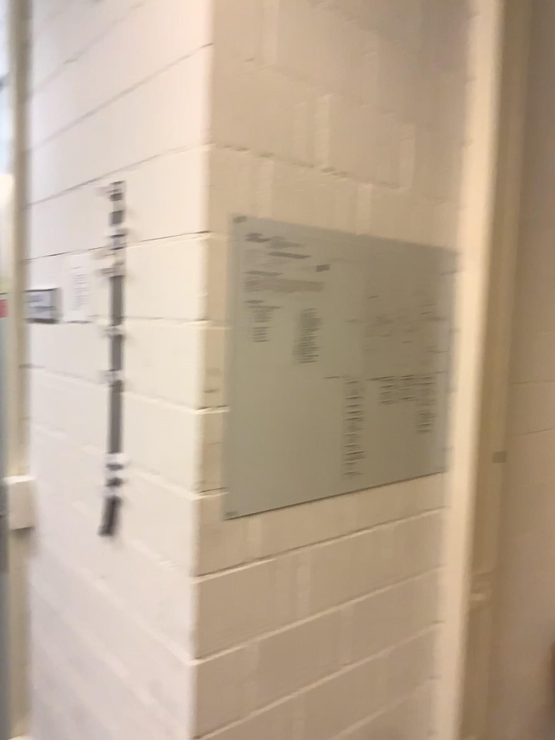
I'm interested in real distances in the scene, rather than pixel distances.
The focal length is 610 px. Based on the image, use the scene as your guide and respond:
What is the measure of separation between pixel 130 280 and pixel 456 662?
1.22 metres

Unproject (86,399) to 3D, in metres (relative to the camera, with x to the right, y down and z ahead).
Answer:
(-0.48, 0.09, 1.55)

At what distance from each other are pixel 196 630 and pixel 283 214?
753 millimetres

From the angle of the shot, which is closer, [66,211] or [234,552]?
[234,552]

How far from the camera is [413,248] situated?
4.27 ft

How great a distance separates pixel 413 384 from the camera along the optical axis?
134 centimetres

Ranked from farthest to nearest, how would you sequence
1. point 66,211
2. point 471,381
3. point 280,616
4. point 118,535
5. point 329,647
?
1. point 66,211
2. point 471,381
3. point 118,535
4. point 329,647
5. point 280,616

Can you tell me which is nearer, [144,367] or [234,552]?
[234,552]

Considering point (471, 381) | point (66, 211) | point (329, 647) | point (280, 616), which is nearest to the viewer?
point (280, 616)

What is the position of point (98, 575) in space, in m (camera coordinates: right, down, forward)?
(-0.44, 0.53, 1.53)

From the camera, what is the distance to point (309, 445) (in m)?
1.16

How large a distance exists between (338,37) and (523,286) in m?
0.80

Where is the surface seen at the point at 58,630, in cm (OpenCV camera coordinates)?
(-64, 78, 179)

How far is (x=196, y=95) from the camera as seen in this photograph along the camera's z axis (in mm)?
1120

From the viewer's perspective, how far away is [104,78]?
1.42 m

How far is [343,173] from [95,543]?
42.5 inches

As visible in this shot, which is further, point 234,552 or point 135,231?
point 135,231

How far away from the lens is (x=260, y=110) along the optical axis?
1.04 meters

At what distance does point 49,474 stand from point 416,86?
4.61 ft

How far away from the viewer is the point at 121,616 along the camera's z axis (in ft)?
4.63

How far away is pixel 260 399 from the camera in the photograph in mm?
1107

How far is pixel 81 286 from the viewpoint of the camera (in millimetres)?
1564

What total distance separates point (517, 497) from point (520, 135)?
957mm
